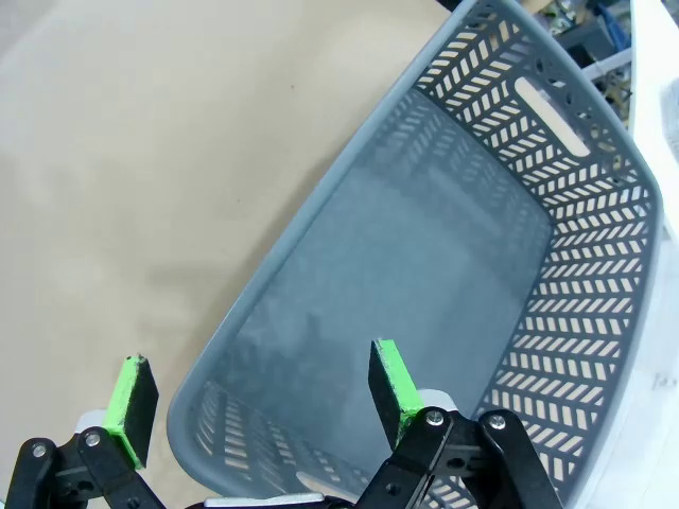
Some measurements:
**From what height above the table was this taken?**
24 cm

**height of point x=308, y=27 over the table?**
0 cm

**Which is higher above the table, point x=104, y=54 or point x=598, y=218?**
Point x=598, y=218

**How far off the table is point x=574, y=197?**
4 cm

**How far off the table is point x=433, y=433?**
17 cm

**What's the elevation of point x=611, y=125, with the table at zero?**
12 cm

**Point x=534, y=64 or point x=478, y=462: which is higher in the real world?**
Point x=478, y=462

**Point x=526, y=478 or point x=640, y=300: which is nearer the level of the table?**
Point x=640, y=300

